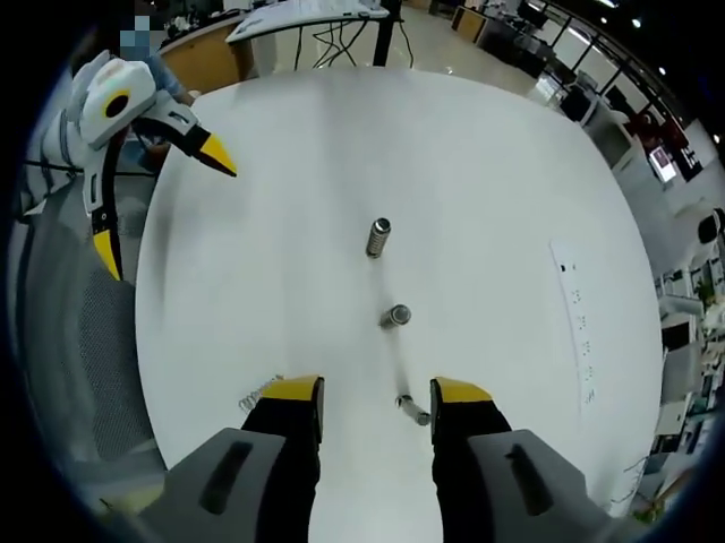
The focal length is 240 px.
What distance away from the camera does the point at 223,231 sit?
8.93 inches

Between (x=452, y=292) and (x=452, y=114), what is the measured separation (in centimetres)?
32.4

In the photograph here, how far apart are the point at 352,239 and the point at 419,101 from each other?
1.009ft

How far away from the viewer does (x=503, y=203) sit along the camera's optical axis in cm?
29.0

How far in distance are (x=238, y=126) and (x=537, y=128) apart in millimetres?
631

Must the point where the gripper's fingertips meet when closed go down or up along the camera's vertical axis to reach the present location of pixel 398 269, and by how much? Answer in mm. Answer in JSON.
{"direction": "up", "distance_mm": 69}

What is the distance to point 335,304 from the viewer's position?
22.2 cm

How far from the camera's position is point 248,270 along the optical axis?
21.9cm

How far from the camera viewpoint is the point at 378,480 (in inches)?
6.90

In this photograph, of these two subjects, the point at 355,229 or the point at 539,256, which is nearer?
the point at 355,229

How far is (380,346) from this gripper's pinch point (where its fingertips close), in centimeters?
9.1

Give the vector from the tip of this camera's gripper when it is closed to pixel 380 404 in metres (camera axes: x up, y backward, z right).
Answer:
(-0.057, -0.075, 0.003)

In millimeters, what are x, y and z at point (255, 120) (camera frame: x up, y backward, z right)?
(242, -281, -180)

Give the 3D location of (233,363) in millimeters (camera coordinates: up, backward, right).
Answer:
(-84, -192, -132)

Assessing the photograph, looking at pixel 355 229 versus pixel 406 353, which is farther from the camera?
pixel 355 229

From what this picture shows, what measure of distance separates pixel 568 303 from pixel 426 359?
0.239 meters

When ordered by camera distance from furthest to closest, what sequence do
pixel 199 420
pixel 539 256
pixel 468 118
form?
pixel 468 118 → pixel 539 256 → pixel 199 420

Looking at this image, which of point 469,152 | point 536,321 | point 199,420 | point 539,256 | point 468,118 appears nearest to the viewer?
point 199,420

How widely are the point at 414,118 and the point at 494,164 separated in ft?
0.480

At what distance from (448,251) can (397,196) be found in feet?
0.282

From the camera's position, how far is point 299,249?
0.232 meters

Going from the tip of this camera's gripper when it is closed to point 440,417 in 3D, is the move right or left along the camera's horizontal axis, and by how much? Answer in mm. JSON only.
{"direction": "right", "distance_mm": 21}

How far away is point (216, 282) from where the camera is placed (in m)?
0.211

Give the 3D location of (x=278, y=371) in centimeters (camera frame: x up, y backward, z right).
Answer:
(-8.8, -19.7, -8.7)

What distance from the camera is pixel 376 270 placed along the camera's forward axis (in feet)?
0.776

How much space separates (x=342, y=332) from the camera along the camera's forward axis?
0.216 meters
